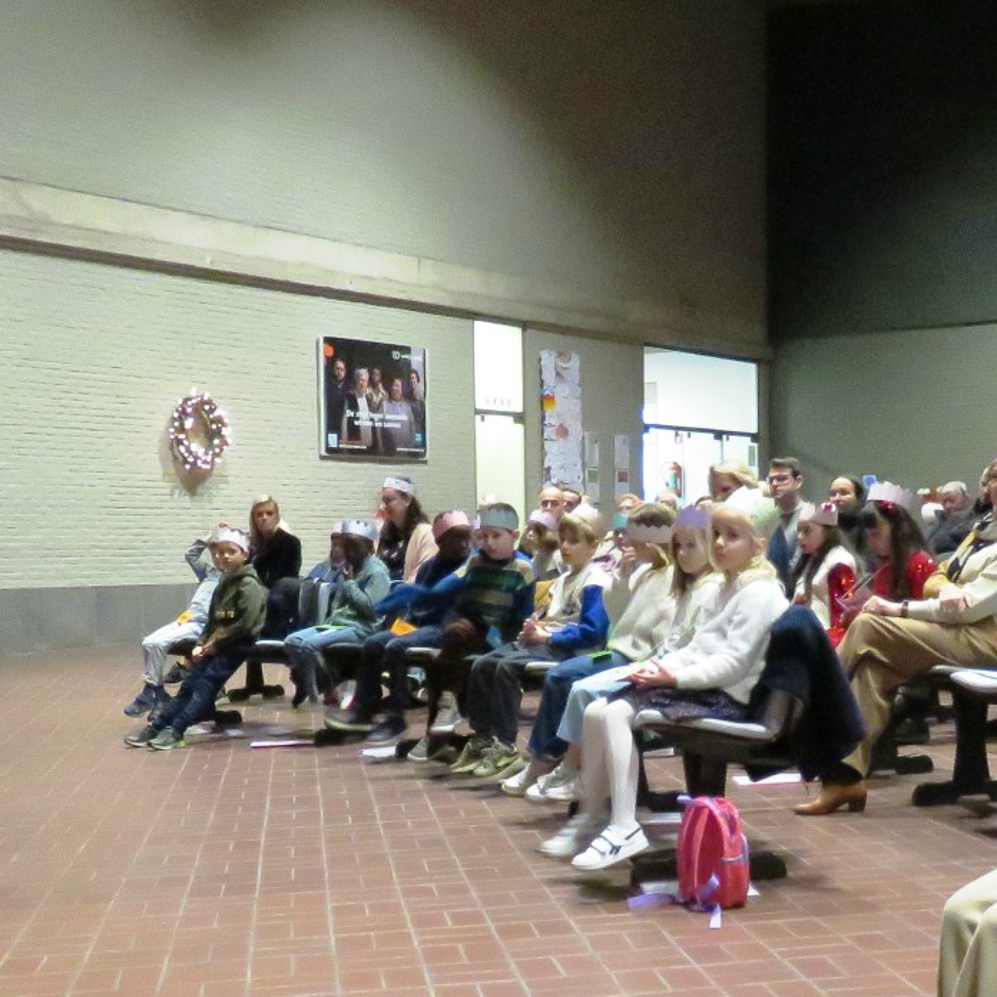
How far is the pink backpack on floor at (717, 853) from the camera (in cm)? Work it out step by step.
Edge pixels: (713, 796), (713, 910)
Physical size ≈ 36.0 cm
Size in pixels = 910 - 796 = 114 px
Focal length ≈ 1680 px
Depth = focal length * physical size / size in pixels = 1680 * 36.0 / 114 = 530.5 cm
